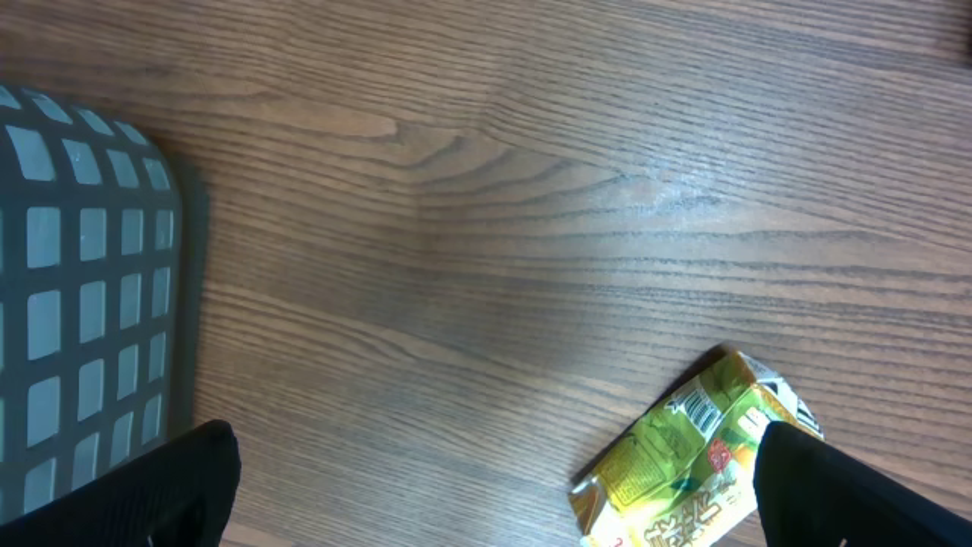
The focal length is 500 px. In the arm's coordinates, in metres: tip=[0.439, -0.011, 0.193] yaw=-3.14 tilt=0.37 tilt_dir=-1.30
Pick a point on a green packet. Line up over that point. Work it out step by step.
Green packet: pixel (662, 496)
Spot straight below the gripper: (520, 297)
Error right in the image ≈ 0.079 m
Error up in the image ≈ -0.096 m
Image right, in the arm's axes = (cos(yaw), sin(yaw)) = (cos(-3.14), sin(-3.14)) = (-1.000, -0.002)
Image up, in the arm's axes = (-sin(yaw), cos(yaw)) = (0.002, -1.000)
Move = error right · image right + error up · image up = 0.079 · (-1.000, -0.002) + (-0.096) · (0.002, -1.000) = (-0.079, 0.096) m
Target = tip + move = (0.439, -0.011) + (-0.079, 0.096) = (0.360, 0.085) m
Distance to move = √((-0.079)² + 0.096²) = 0.124 m
Lined up to begin with (within 0.02 m)? 0.124 ≥ 0.02, so no
